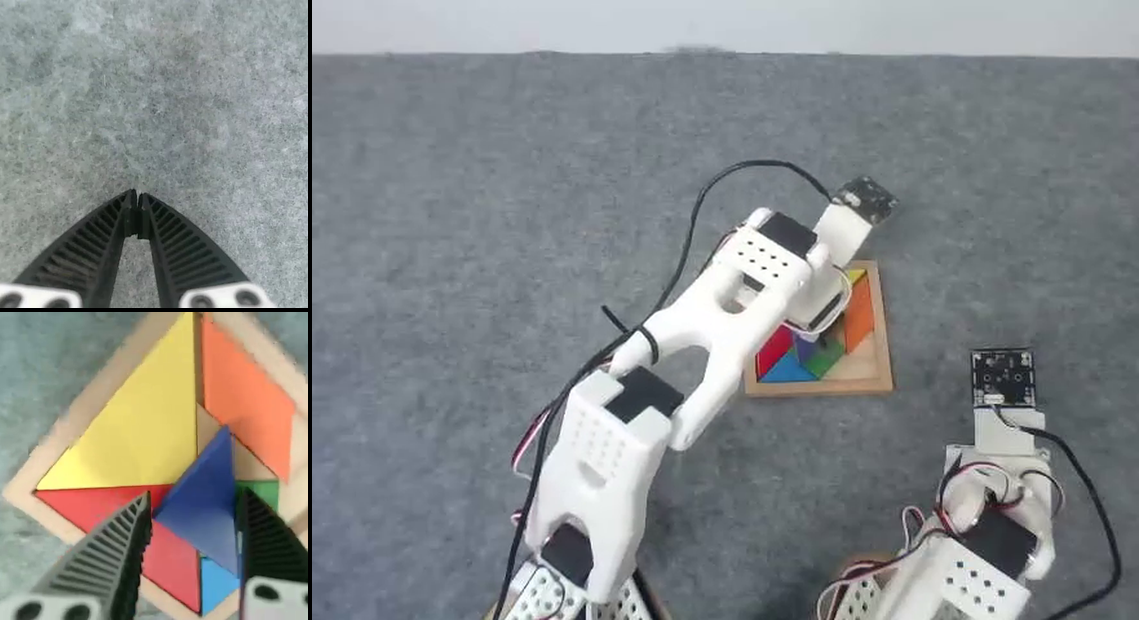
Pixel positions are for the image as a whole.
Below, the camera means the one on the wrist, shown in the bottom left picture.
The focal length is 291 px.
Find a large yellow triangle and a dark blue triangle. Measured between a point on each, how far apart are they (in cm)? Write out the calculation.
Large yellow triangle: pixel (138, 433), depth ~ 11.2 cm
Dark blue triangle: pixel (200, 511), depth ~ 11.5 cm
Offset in the image plane ~ 3.9 cm
Depth offset = 11.5 - 11.2 = 0.3 cm
Straight-line distance = sqrt(offset in the image plane**2 + depth offset**2) = sqrt(3.9**2 + 0.3**2) = 3.9 cm
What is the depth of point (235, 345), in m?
0.10
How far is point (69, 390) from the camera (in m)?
0.11
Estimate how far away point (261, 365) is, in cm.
10.4
